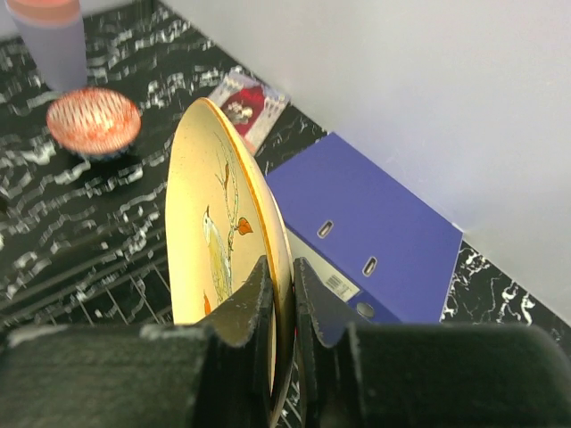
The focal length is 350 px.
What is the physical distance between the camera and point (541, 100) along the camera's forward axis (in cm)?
45.1

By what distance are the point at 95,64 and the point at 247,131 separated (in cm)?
29.2

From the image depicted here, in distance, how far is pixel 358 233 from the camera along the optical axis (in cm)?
51.2

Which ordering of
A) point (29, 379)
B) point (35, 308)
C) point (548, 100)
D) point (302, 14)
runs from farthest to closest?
point (302, 14), point (548, 100), point (35, 308), point (29, 379)

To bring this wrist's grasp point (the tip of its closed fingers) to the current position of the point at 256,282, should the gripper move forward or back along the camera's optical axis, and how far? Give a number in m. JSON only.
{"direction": "back", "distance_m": 0.040}

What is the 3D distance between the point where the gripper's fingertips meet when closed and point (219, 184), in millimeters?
91

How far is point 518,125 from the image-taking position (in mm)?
485

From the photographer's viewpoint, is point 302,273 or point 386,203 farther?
point 386,203

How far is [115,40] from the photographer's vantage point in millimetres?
650

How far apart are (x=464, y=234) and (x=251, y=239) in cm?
58.2

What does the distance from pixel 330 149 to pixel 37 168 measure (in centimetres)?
45.6

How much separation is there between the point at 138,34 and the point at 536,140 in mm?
715

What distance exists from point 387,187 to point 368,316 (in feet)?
0.833

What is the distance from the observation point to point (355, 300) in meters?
0.479

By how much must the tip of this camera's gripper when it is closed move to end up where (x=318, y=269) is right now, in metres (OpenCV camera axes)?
(0.042, 0.053, 0.338)

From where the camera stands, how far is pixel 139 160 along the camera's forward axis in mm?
539

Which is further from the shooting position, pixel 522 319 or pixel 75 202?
pixel 522 319

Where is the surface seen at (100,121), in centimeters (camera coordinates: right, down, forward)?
(-28.9, -14.7, 53.0)

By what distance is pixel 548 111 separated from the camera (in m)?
0.454

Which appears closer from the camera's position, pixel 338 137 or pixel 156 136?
pixel 156 136

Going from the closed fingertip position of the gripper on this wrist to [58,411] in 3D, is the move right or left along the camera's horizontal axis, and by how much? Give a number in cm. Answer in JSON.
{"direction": "left", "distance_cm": 1.8}

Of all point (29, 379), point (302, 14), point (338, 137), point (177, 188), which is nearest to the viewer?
point (29, 379)

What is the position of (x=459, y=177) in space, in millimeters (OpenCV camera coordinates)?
(289, -68, 588)

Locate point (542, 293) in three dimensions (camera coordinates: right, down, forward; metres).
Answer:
(0.462, 0.138, 0.628)

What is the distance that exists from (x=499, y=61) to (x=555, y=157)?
15.8 cm

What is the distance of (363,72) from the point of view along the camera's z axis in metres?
0.575

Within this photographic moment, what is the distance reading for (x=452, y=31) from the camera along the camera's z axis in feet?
1.517
